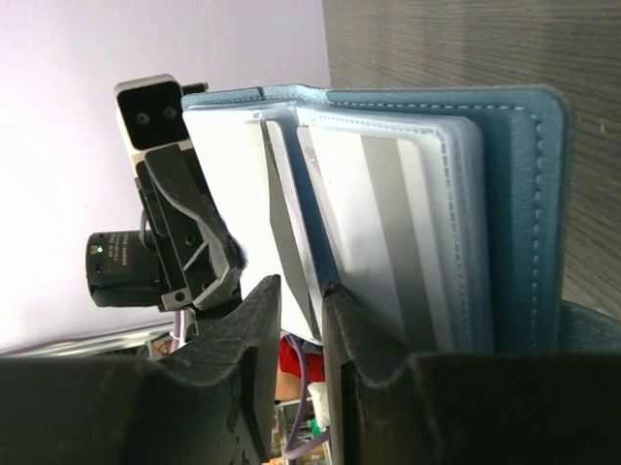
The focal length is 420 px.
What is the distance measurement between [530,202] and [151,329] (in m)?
0.793

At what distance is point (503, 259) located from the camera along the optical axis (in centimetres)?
8.6

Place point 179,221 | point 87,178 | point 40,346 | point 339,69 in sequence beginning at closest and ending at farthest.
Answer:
point 179,221
point 339,69
point 87,178
point 40,346

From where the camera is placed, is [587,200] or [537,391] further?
[587,200]

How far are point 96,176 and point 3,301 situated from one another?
298 millimetres

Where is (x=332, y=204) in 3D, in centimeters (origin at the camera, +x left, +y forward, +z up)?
(-0.6, 11.9, 0.8)

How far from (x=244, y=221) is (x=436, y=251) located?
0.094 metres

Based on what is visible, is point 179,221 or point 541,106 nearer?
point 541,106

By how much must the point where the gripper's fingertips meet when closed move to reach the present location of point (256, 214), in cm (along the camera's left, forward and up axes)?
(1.6, 0.7, 2.7)

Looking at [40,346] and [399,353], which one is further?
[40,346]

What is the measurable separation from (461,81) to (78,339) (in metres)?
0.803

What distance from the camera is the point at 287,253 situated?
0.150 meters

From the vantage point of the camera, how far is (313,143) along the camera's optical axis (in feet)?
0.376

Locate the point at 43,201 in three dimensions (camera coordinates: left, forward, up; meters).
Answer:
(0.416, 0.646, 0.049)

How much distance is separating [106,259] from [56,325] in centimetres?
55.1

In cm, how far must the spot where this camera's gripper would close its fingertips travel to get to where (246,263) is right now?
4.1

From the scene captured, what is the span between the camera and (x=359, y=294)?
0.407 feet

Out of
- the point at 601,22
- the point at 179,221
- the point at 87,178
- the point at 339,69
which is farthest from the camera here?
the point at 87,178

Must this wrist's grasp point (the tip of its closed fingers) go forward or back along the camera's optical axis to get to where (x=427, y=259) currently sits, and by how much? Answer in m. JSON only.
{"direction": "back", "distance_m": 0.056}

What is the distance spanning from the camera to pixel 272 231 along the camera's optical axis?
0.498 ft

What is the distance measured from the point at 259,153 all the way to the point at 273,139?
10 millimetres

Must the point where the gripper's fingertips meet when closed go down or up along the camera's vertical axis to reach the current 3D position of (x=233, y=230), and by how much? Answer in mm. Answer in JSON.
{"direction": "up", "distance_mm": 21}

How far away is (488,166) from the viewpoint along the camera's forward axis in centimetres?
8.0

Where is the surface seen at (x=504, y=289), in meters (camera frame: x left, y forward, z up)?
(-0.041, 0.088, -0.012)

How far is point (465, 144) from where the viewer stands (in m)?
0.076

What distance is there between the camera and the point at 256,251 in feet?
0.558

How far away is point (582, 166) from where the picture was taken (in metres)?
0.133
